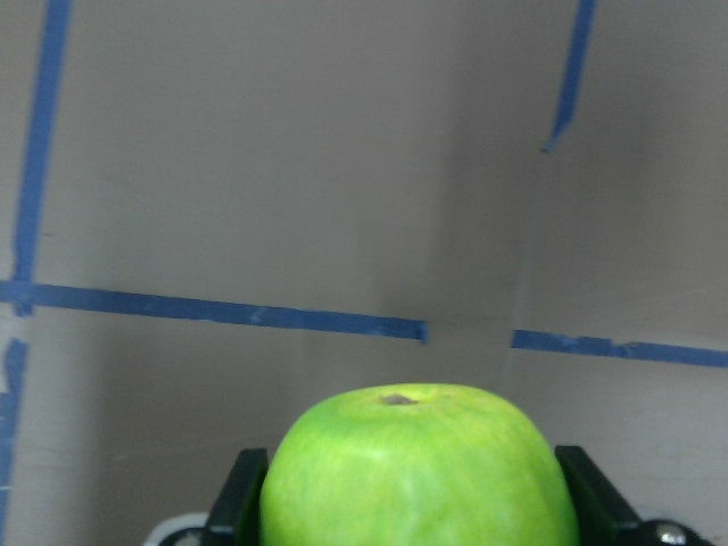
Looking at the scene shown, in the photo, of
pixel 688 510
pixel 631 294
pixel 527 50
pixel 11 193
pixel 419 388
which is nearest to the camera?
pixel 419 388

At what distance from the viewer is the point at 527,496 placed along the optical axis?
122mm

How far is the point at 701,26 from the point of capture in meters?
0.281

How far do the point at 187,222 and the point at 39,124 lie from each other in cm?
7.5

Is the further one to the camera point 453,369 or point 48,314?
point 453,369

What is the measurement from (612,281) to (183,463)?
24.1 cm

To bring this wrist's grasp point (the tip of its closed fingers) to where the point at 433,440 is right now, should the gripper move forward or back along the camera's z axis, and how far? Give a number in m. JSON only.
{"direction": "back", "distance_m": 0.037}

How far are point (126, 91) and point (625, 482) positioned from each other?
0.330m

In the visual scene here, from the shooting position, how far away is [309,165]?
0.253 metres

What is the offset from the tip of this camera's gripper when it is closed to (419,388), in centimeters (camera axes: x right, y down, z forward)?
(0.5, -2.0, 1.5)

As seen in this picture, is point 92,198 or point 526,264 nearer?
point 92,198

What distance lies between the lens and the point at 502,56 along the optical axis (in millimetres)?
263

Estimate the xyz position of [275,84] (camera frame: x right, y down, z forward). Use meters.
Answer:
(-0.043, -0.089, 0.247)

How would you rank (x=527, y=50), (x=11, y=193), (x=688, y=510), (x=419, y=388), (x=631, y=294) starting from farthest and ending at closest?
(x=688, y=510) → (x=631, y=294) → (x=527, y=50) → (x=11, y=193) → (x=419, y=388)

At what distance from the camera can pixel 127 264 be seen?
0.244 meters

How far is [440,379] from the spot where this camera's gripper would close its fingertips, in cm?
11.7

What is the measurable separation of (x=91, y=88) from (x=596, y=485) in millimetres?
247

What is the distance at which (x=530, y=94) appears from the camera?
0.879 feet

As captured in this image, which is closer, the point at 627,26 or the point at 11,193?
the point at 11,193

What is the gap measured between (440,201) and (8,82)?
0.202 m

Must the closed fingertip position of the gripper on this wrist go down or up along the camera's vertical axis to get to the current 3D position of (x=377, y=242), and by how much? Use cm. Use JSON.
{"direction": "up", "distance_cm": 7.3}

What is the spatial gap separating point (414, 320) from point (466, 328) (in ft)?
0.094

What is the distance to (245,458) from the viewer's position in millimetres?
142

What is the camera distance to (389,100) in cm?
25.6

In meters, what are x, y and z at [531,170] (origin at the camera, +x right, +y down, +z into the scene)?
(0.085, -0.054, 0.272)

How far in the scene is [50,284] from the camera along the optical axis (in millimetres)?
239

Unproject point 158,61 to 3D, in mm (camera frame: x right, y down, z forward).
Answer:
(-94, -96, 238)
